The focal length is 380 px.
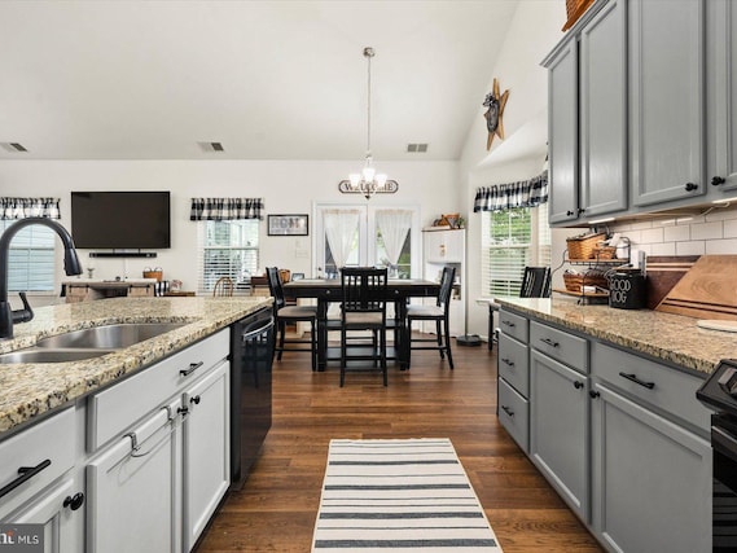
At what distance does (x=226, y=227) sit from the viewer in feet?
19.7

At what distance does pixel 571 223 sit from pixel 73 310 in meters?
2.62

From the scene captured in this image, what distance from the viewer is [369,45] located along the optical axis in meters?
4.15

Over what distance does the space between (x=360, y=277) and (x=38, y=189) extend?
562 cm

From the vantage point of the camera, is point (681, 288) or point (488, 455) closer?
point (681, 288)

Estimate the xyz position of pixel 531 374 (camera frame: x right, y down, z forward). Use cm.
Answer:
(83, 50, 195)

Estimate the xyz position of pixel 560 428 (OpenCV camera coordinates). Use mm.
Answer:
(825, 651, 1652)

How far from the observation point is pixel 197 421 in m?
1.35

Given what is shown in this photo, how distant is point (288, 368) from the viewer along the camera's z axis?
399cm

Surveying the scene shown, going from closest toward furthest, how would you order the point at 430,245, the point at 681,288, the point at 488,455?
1. the point at 681,288
2. the point at 488,455
3. the point at 430,245

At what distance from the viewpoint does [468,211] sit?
544 centimetres

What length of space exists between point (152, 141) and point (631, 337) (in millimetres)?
6229

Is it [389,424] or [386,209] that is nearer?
[389,424]

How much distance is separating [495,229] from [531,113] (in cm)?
193

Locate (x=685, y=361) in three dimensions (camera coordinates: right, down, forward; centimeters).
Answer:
(81, 22, 98)

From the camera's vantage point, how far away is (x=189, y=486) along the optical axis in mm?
1278

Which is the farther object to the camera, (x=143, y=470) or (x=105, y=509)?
(x=143, y=470)

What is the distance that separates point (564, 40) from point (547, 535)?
244 cm

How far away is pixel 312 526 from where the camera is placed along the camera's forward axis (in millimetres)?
1603

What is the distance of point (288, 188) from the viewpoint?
5.93 meters

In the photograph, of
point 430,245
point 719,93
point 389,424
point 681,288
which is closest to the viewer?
point 719,93

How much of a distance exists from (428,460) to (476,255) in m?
3.69

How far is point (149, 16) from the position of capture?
389cm
